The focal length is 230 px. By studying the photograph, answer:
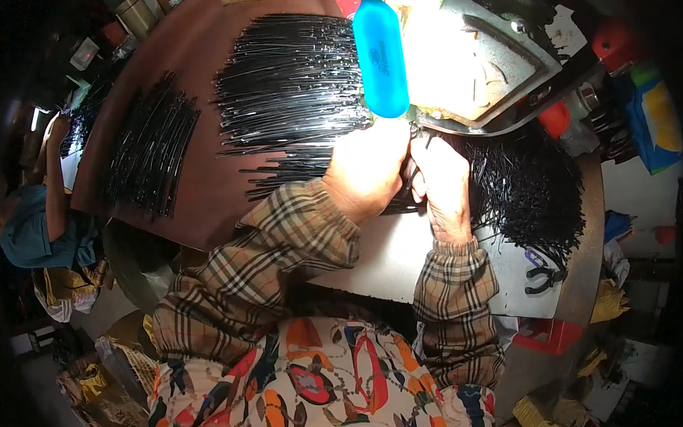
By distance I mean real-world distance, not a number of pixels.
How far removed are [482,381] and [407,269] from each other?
0.194m

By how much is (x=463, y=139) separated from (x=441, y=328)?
0.296 m

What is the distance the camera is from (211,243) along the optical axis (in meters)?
0.297

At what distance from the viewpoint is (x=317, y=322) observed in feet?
1.082

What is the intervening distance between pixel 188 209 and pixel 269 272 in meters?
0.201

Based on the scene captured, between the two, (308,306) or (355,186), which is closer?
(355,186)

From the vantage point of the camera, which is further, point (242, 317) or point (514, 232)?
point (514, 232)

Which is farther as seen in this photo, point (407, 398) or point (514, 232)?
point (514, 232)

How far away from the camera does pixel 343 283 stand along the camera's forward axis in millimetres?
303

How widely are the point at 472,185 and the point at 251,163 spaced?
342 mm

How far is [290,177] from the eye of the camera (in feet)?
1.018

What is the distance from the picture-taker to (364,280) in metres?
0.307

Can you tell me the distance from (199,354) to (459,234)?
29.8 centimetres

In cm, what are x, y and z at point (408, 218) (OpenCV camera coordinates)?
(9.6, 0.7, 32.3)

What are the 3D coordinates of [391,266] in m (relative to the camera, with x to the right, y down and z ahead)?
(0.070, 0.073, 0.312)

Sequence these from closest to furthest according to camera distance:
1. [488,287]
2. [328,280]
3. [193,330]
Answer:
1. [193,330]
2. [488,287]
3. [328,280]

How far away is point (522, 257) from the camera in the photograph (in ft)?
1.085

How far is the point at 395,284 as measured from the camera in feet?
1.015

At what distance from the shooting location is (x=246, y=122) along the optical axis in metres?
0.304

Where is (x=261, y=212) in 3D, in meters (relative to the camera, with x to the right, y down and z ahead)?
(-0.073, -0.001, 0.205)

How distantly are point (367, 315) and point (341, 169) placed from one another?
29.7 cm

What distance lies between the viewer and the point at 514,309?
32.0 centimetres

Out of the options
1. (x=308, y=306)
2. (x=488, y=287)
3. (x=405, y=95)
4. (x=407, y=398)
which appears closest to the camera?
(x=405, y=95)
